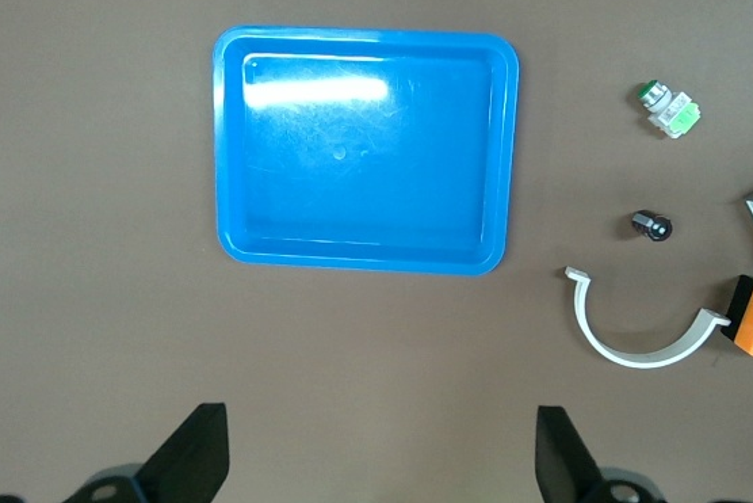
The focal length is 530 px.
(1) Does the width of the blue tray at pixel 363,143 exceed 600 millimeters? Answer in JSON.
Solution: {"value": false}
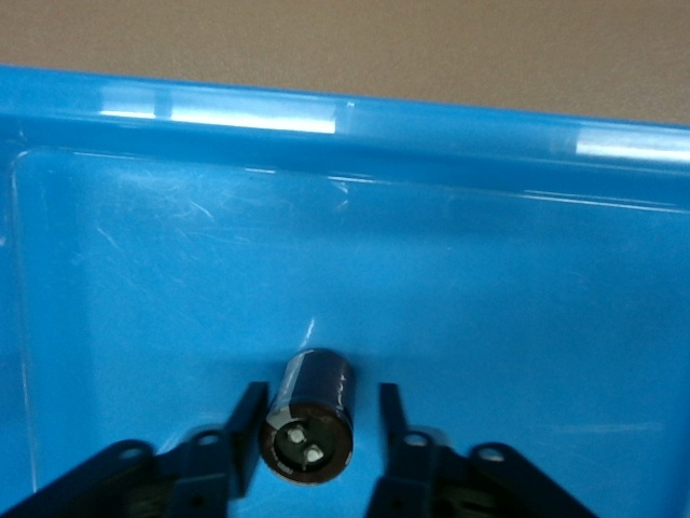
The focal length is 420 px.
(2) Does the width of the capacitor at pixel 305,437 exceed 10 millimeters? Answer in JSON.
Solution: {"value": true}
